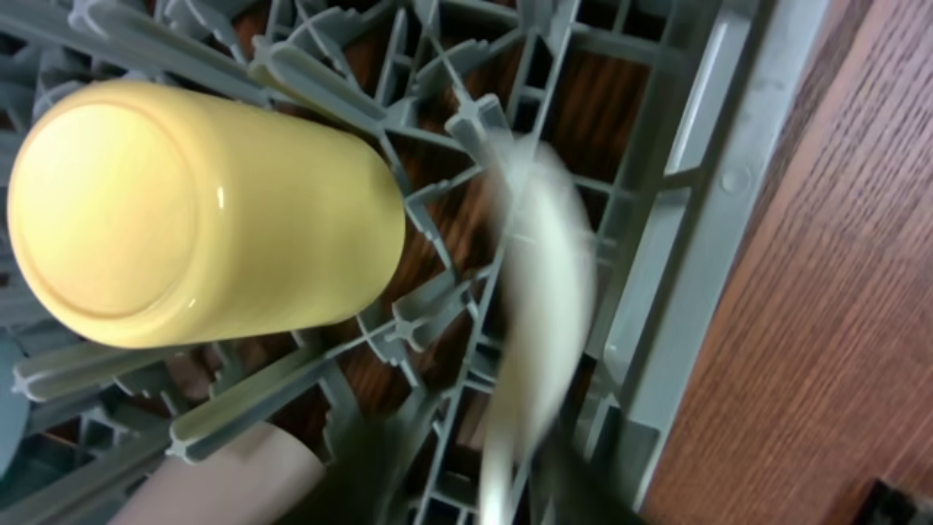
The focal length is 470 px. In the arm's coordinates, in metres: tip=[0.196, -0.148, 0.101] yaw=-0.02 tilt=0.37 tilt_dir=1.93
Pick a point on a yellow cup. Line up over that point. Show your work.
Yellow cup: at (206, 212)
Spot straight below the gripper: (496, 327)
Gap right in the picture ≈ -0.050 m
Gap up in the picture ≈ 0.044 m
Picture right, in the arm's axes = (cos(yaw), sin(yaw)) = (cos(-0.02), sin(-0.02)) = (1.000, -0.020)
Picture up, in the arm's axes = (-sin(yaw), cos(yaw)) = (0.020, 1.000)
Move = gap right · picture right + gap up · picture up = -0.050 · (1.000, -0.020) + 0.044 · (0.020, 1.000) = (-0.049, 0.045) m
New position = tip + move = (0.196, -0.148) + (-0.049, 0.045) = (0.147, -0.103) m
Length of the move = √((-0.049)² + 0.045²) = 0.067 m
Lined up already (within 0.02 m)? 0.067 ≥ 0.02, so no
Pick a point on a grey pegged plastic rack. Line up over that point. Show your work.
Grey pegged plastic rack: at (675, 277)
Spot straight below the gripper: (496, 327)
Gap right in the picture ≈ 0.043 m
Gap up in the picture ≈ 0.032 m
Picture right, in the arm's axes = (cos(yaw), sin(yaw)) = (cos(-0.02), sin(-0.02)) = (1.000, -0.020)
Picture up, in the arm's axes = (-sin(yaw), cos(yaw)) = (0.020, 1.000)
Move = gap right · picture right + gap up · picture up = 0.043 · (1.000, -0.020) + 0.032 · (0.020, 1.000) = (0.044, 0.031) m
New position = tip + move = (0.196, -0.148) + (0.044, 0.031) = (0.240, -0.117) m
Length of the move = √(0.044² + 0.031²) = 0.054 m
Lined up already (within 0.02 m)? 0.054 ≥ 0.02, so no
